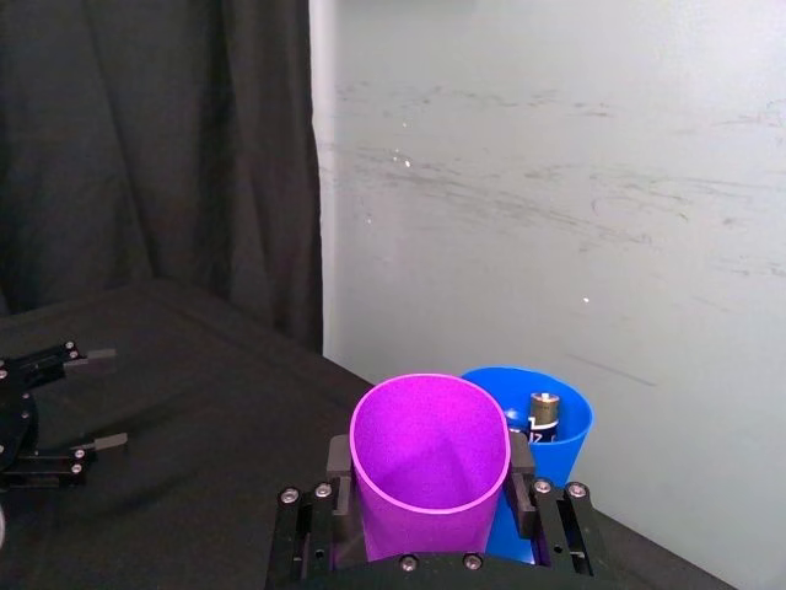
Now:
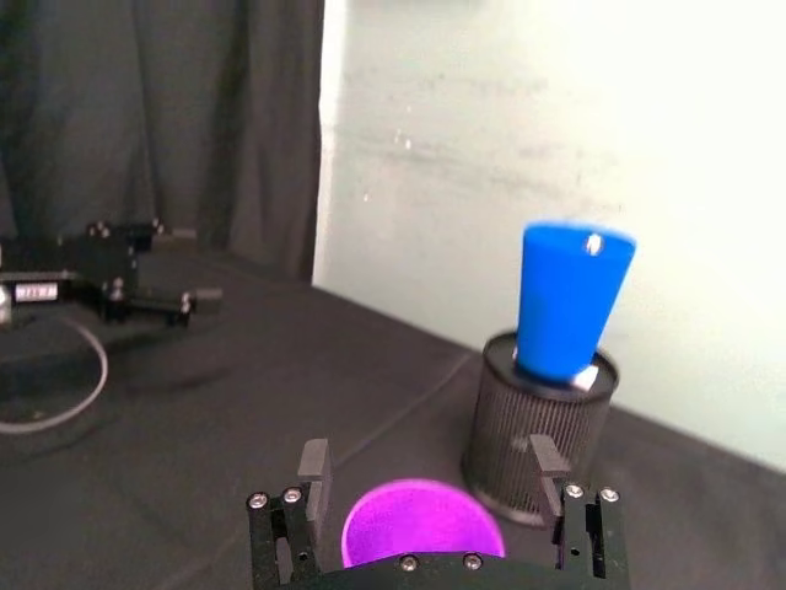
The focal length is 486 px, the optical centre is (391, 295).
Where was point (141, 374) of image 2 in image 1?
[77, 494]
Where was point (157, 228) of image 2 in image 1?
[70, 352]
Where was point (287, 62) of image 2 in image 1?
[273, 83]
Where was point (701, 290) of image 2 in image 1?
[745, 336]
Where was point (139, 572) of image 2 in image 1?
out of view
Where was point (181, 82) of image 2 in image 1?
[158, 123]
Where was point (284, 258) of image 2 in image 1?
[289, 287]
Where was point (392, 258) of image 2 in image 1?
[400, 284]
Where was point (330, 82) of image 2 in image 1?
[324, 98]
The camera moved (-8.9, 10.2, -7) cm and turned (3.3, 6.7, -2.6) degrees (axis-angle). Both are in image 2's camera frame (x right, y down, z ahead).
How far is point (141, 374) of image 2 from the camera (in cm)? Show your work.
Same point in image 1: (77, 494)
Lens distortion: small
Corrected for the turn = (77, 494) rotated by (-3.3, -6.7, 2.6) degrees = (-32, 530)
Disparity in x = -32 - 141 = -173 px
Pixels from centre = -32 - 391 = -423 px
Depth = (focal length · move right - pixels from centre · move ahead) / disparity = (486 · (-8.9) - (-423) · (-7)) / (-173) = (-4325.4 - 2961) / (-173) = -7286.4 / (-173) = 42.1 cm
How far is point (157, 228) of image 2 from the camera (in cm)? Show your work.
Same point in image 1: (70, 352)
Lens distortion: small
Corrected for the turn = (70, 352) rotated by (-3.3, -6.7, 2.6) degrees = (-25, 370)
Disparity in x = -25 - 157 = -182 px
Pixels from centre = -25 - 391 = -416 px
Depth = (focal length · move right - pixels from centre · move ahead) / disparity = (486 · (-8.9) - (-416) · (-7)) / (-182) = (-4325.4 - 2912) / (-182) = -7237.4 / (-182) = 39.8 cm
